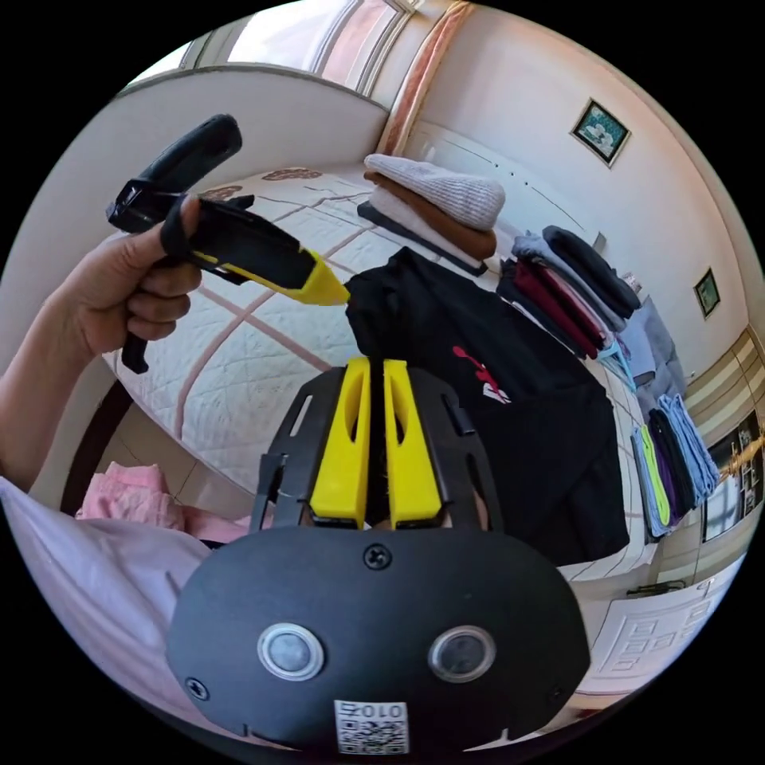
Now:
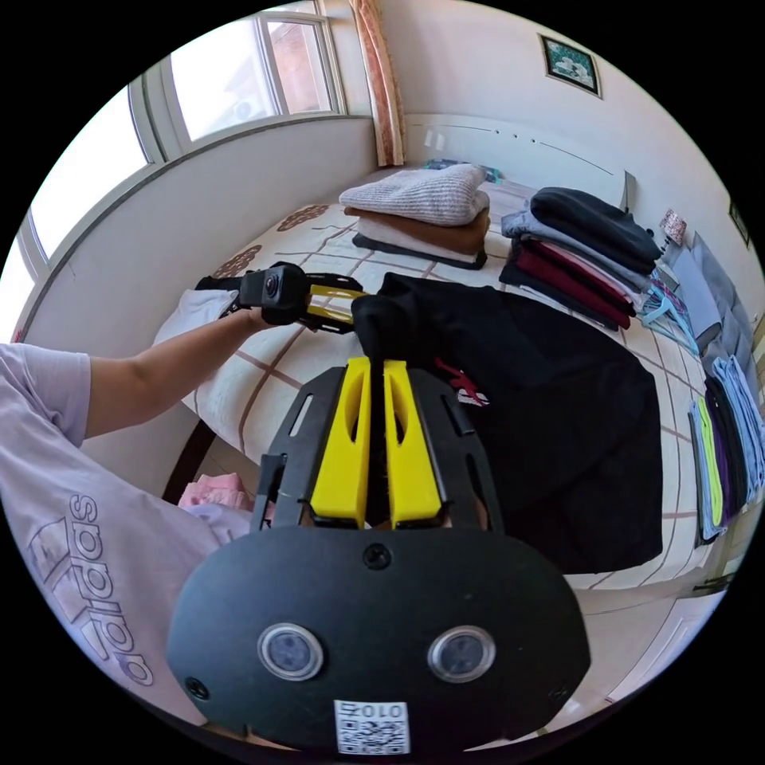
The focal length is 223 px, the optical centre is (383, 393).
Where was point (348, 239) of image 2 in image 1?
[349, 206]
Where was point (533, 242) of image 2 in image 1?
[539, 267]
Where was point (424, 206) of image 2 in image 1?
[455, 199]
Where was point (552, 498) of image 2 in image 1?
[565, 493]
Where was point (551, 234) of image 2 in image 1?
[560, 265]
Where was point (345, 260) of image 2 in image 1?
[346, 224]
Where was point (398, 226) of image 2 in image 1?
[417, 209]
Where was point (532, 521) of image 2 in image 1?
[554, 515]
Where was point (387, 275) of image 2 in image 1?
[403, 249]
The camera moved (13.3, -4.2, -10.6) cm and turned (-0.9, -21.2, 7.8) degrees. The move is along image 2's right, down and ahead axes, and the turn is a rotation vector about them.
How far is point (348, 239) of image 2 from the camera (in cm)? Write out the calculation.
In image 1: (349, 206)
Lens distortion: too large to triangulate
Estimated depth ≈ 63.8 cm
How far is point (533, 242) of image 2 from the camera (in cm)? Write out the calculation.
In image 1: (539, 267)
Lens distortion: too large to triangulate
Estimated depth ≈ 36.7 cm
